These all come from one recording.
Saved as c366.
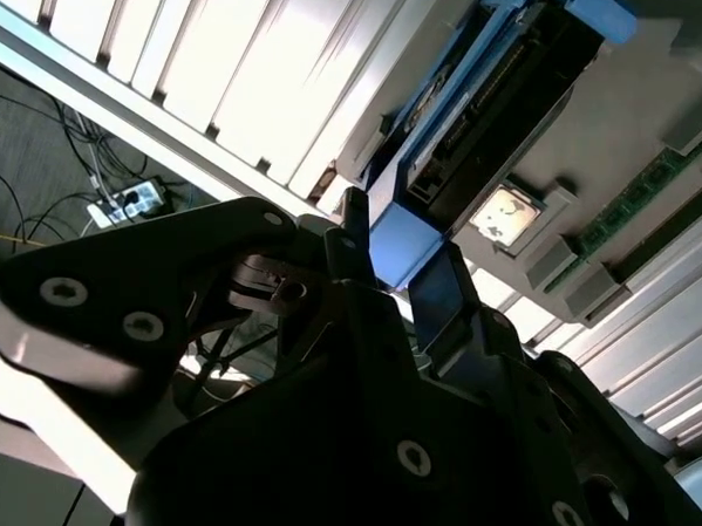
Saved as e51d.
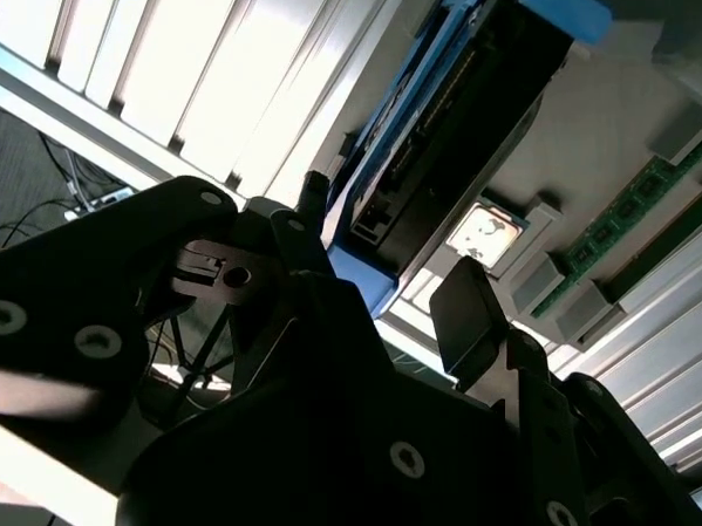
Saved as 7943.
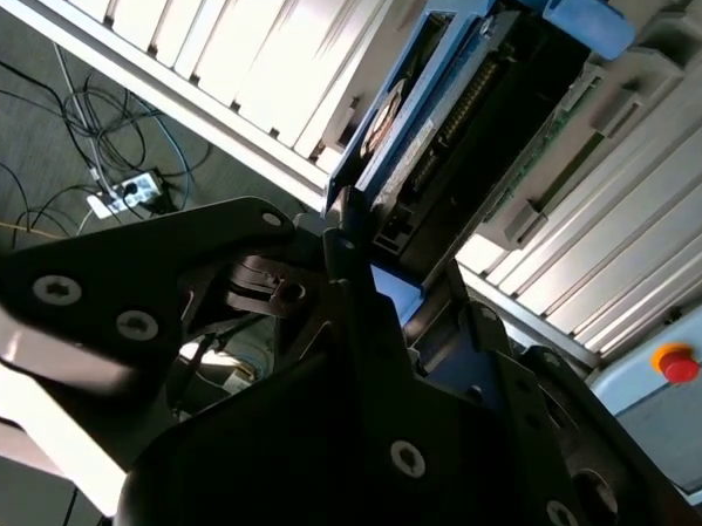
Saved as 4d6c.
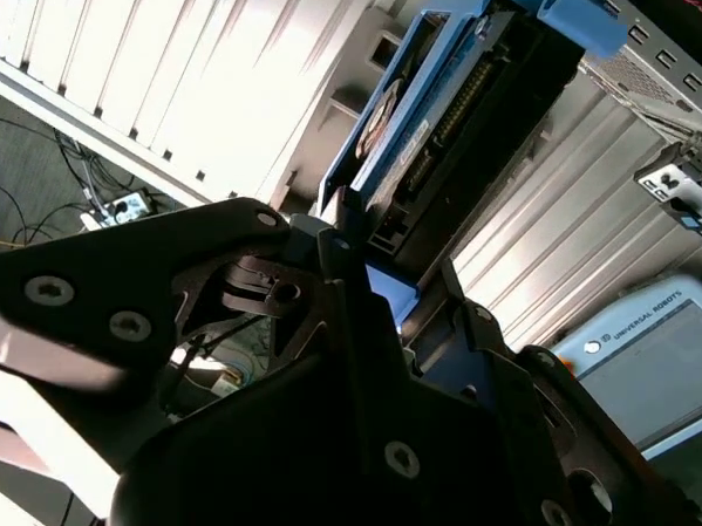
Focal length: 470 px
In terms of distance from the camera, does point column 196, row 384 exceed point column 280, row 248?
yes

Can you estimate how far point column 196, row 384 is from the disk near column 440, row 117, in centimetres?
181.9 cm

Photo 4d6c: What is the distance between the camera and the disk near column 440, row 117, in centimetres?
12.3 cm

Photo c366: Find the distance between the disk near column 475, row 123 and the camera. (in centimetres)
13.4 cm

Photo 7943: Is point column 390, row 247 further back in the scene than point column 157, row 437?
yes

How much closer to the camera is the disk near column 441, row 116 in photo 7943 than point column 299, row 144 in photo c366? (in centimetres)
17.9 cm

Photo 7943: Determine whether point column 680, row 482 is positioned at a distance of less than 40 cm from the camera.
no

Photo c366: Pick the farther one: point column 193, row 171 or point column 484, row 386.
point column 193, row 171

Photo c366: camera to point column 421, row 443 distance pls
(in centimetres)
6.8 cm

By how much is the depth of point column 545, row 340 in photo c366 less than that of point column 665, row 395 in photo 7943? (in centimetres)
11.1 cm

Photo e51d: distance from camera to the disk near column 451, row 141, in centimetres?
12.0 cm

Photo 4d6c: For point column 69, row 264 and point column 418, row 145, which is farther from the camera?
point column 418, row 145

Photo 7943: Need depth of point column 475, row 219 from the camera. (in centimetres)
12.8 cm

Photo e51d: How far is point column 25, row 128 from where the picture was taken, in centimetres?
113.4 cm

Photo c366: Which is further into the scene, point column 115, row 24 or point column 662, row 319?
point column 662, row 319

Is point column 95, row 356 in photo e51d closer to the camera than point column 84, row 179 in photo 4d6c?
yes

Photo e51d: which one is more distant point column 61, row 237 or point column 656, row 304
point column 656, row 304

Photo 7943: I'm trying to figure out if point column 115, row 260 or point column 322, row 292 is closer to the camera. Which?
point column 115, row 260

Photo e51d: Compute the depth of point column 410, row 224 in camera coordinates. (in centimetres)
12.8 cm

